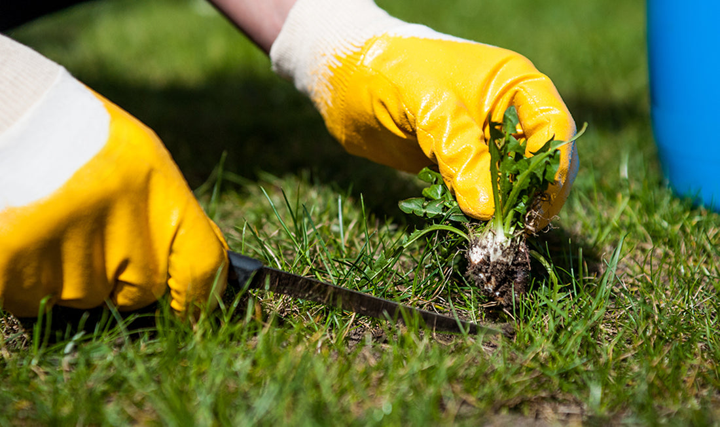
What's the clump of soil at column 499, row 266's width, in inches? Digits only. 1.3
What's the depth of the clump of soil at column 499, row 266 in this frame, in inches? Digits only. 17.9
